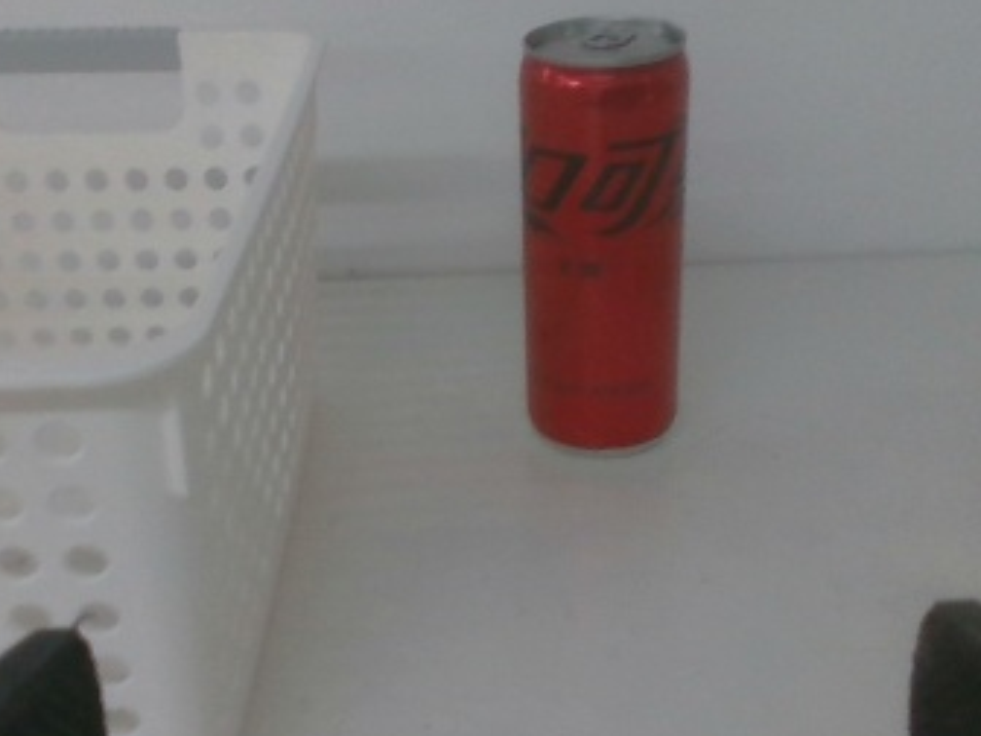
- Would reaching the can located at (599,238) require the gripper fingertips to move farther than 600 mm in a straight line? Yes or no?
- No
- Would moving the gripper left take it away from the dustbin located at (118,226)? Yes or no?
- No
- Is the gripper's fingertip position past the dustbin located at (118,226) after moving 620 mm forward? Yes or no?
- Yes
